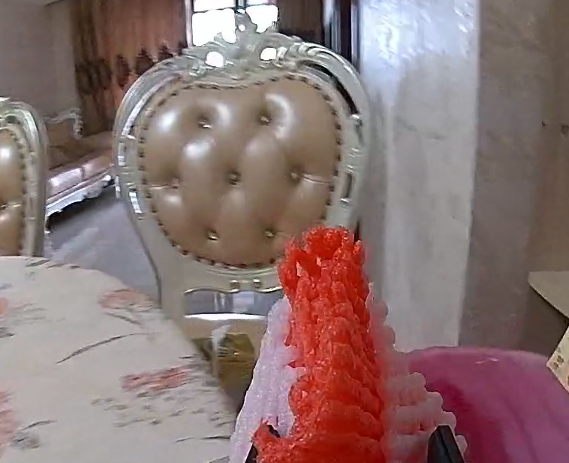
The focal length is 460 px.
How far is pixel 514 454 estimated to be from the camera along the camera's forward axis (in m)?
0.30

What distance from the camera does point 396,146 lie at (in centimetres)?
78.5

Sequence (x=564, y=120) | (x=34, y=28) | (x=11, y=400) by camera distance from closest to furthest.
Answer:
1. (x=11, y=400)
2. (x=564, y=120)
3. (x=34, y=28)

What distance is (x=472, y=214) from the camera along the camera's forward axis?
401mm

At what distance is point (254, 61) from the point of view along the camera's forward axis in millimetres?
942

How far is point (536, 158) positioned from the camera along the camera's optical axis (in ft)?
1.20

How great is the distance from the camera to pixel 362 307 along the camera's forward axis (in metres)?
0.12

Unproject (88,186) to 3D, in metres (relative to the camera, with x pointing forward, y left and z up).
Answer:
(4.224, 1.897, 0.506)

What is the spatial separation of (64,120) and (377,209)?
5051 mm

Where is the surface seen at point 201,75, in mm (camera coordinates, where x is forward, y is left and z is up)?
(953, 184, 339)

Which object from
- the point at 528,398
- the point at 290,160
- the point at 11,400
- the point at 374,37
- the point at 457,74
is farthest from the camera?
the point at 374,37

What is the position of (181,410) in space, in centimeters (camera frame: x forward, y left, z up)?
(28.5, 7.1, -11.4)

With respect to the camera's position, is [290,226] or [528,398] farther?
[290,226]

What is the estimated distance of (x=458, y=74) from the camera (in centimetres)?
41.5

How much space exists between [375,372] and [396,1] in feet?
2.48

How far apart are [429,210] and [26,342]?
48.3cm

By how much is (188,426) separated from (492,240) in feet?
1.02

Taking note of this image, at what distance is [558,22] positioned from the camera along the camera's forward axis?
31.9 centimetres

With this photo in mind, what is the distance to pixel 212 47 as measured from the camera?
95.6 centimetres

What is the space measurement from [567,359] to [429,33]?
46.1cm

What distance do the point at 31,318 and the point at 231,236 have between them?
54.2 cm

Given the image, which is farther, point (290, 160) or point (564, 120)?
point (290, 160)

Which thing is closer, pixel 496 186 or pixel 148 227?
pixel 496 186
